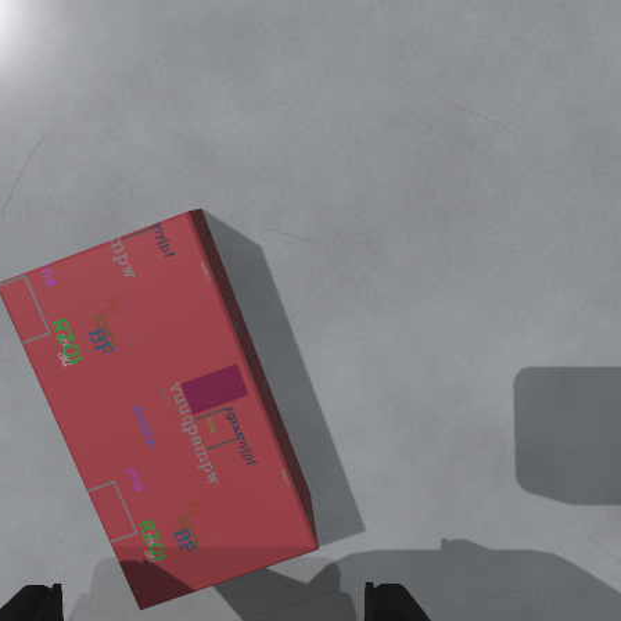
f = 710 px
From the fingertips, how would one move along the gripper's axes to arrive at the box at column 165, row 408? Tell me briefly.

About 0.013 m left, 0.033 m up and 0.027 m forward.

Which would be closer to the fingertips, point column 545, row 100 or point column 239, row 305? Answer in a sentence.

Point column 239, row 305 sits closer.

